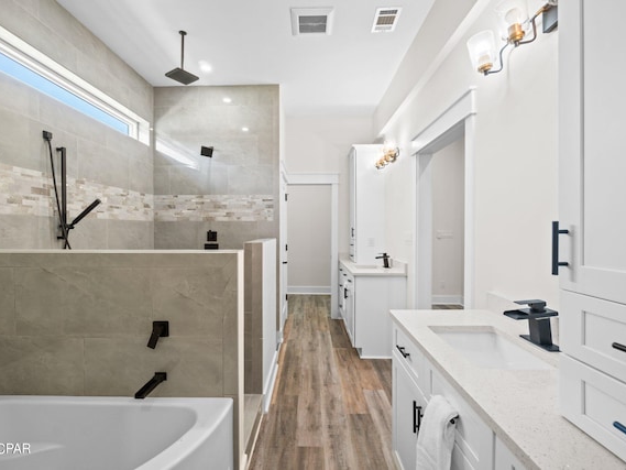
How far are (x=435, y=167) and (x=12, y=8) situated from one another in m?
4.79

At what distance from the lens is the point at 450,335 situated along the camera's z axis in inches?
59.5

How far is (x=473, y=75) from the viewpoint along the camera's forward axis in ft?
6.37

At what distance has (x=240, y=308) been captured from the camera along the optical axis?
1.43m

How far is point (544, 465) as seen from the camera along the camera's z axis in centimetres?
64

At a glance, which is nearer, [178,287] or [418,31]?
[178,287]

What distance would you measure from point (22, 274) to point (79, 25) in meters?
2.36

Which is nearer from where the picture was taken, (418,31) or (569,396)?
(569,396)

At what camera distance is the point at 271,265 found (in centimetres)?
282

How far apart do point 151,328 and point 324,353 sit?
2.37 meters

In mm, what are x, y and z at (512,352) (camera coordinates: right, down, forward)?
(827, 490, 1371)

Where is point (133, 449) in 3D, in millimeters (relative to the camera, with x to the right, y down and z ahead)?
(-718, 857, 1268)

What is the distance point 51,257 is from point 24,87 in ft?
4.97

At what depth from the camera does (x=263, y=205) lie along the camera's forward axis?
12.5ft

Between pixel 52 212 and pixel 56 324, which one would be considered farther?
pixel 52 212

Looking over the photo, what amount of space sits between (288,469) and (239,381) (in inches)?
29.9

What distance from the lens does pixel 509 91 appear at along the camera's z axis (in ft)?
5.22

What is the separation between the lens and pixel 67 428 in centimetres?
129

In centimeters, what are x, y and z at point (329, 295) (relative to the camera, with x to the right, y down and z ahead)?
(31, 116, 619)

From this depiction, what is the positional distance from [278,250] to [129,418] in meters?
2.54

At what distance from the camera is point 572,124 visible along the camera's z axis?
0.77 meters

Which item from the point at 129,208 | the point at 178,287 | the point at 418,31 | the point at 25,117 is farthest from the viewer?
the point at 129,208

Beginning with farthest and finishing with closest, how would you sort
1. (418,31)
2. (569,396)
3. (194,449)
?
(418,31)
(194,449)
(569,396)
